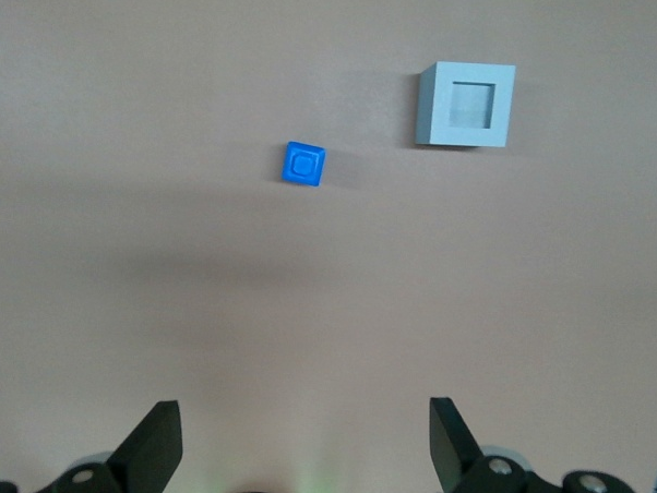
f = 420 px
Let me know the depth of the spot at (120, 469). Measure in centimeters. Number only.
10.5
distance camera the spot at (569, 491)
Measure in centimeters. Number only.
9.0
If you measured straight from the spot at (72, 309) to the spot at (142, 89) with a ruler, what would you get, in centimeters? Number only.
32.5
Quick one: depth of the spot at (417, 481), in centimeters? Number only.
69.0
